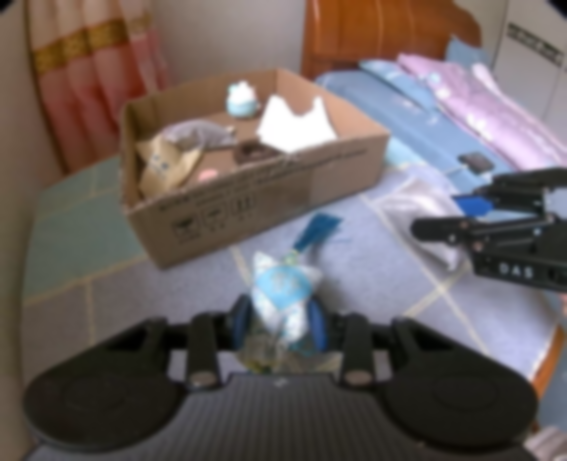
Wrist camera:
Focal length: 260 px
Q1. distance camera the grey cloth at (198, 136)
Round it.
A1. 0.28 m

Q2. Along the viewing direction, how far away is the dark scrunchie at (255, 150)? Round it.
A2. 0.29 m

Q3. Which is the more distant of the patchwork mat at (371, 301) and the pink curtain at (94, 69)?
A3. the pink curtain

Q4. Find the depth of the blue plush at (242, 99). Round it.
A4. 0.33 m

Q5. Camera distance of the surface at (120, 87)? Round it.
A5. 0.45 m

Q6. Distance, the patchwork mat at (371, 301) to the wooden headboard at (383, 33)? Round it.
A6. 1.27 m

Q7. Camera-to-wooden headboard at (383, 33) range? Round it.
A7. 0.87 m

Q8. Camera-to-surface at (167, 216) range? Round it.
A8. 0.18 m

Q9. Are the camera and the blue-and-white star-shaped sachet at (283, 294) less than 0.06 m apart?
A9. no

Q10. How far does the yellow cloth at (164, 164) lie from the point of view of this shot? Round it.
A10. 0.25 m

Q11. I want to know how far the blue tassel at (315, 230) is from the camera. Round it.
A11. 0.24 m

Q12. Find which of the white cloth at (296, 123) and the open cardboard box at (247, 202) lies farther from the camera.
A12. the white cloth

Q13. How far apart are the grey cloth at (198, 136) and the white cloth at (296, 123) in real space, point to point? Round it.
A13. 0.12 m

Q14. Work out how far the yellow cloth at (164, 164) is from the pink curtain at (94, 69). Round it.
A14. 0.42 m

